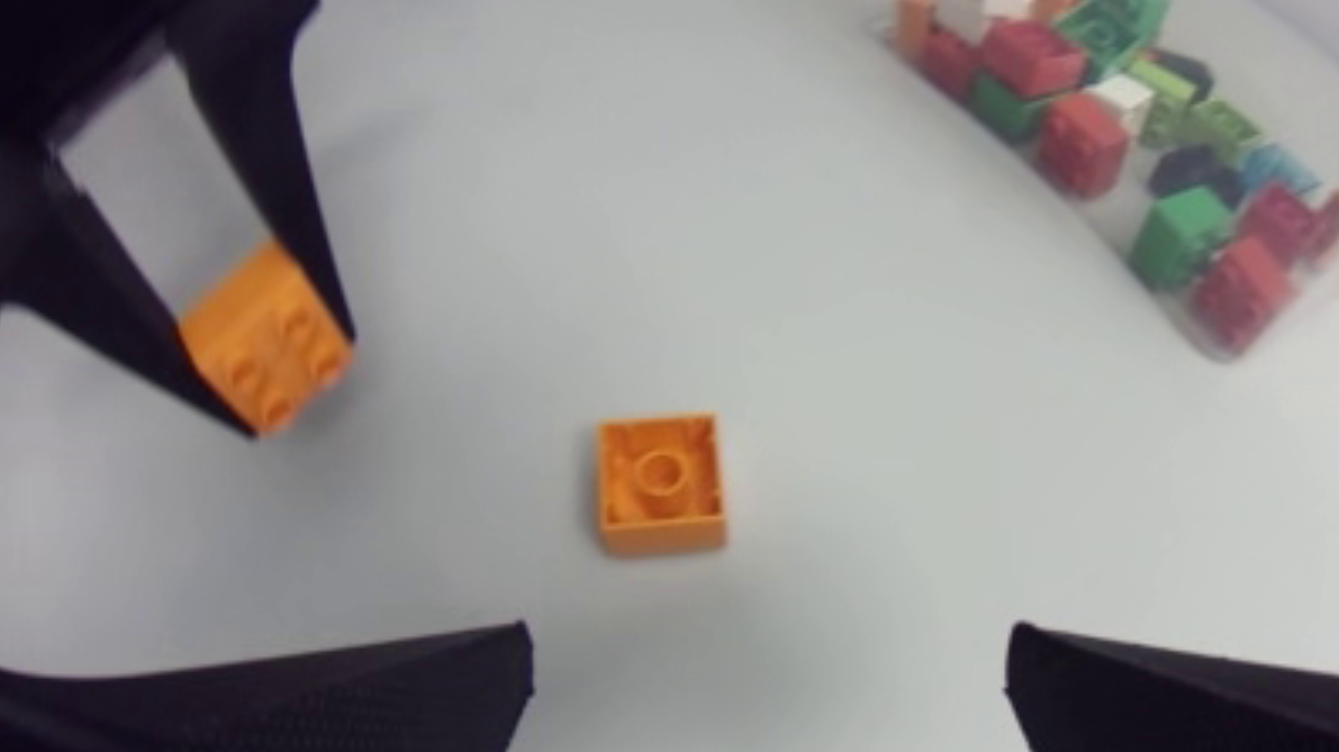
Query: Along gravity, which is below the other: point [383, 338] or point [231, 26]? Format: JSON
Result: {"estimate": "point [383, 338]"}
